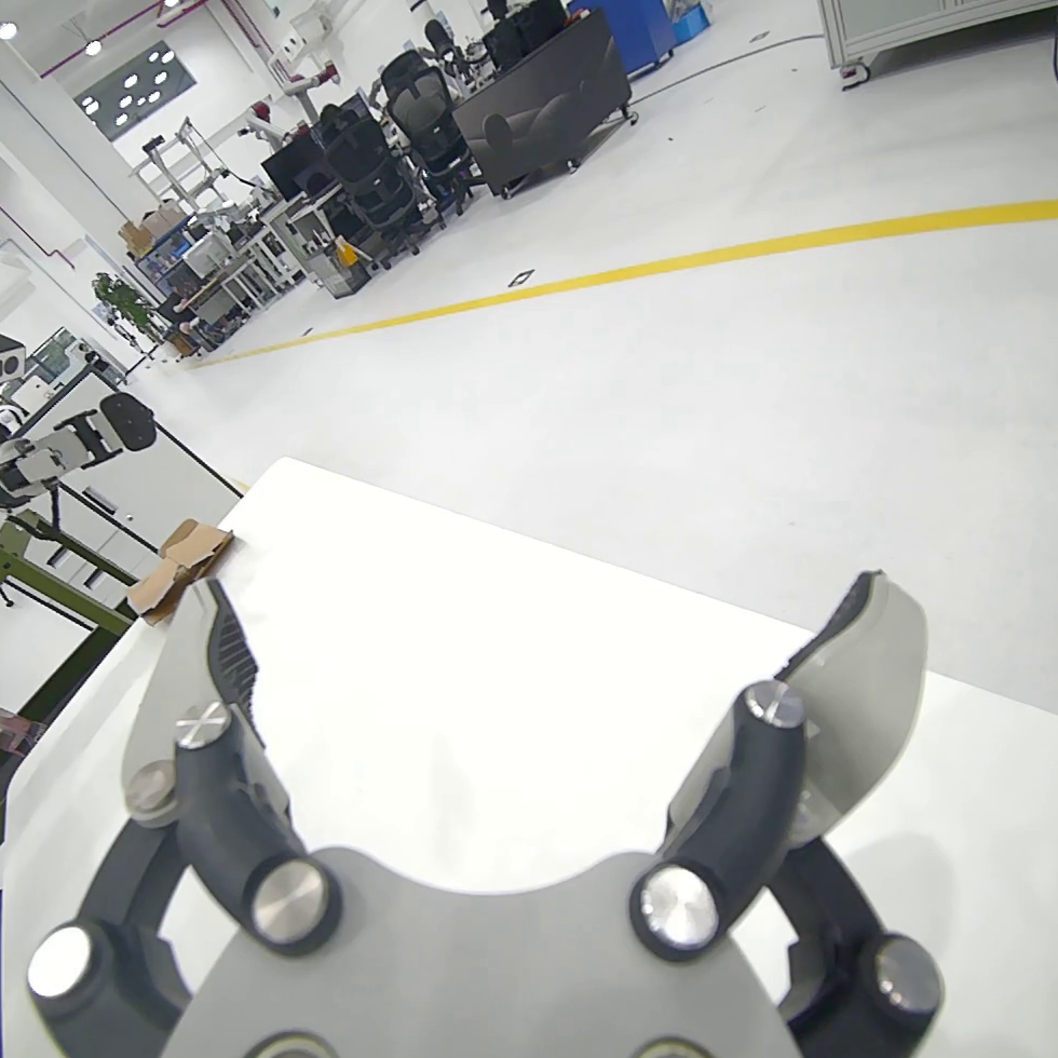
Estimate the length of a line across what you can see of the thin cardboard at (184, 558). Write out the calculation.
Real size ≈ 14.2 cm
Opposite edges: (139, 612), (213, 526)
Size in pixels = √((213 - 139)² + (612 - 526)²) = 113 px
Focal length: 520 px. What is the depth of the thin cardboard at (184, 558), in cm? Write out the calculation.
Distance = focal length · real size / size in pixels = 520 · 14.2 / 113 = 65.3 cm
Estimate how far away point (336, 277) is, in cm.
341.4
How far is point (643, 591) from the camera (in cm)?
30.4
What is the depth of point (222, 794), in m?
0.07
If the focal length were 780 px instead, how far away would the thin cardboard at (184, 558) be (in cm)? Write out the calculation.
Distance = focal length · real size / size in pixels = 780 · 14.2 / 113 = 98.0 cm
